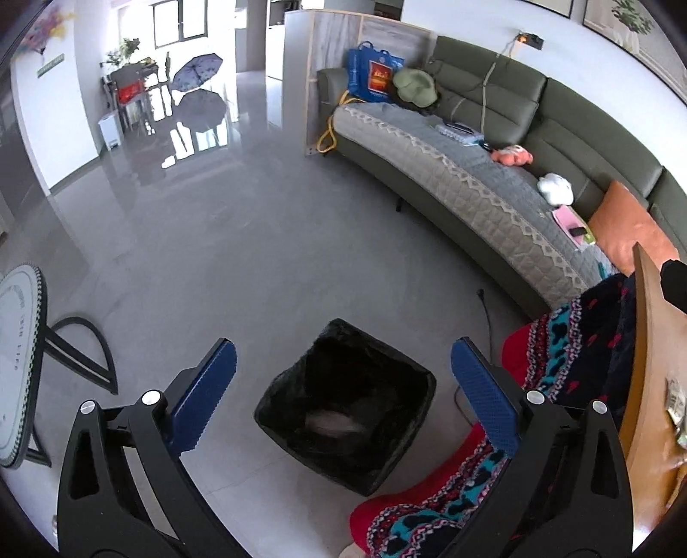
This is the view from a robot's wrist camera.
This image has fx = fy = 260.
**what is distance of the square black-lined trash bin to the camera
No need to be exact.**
705 millimeters

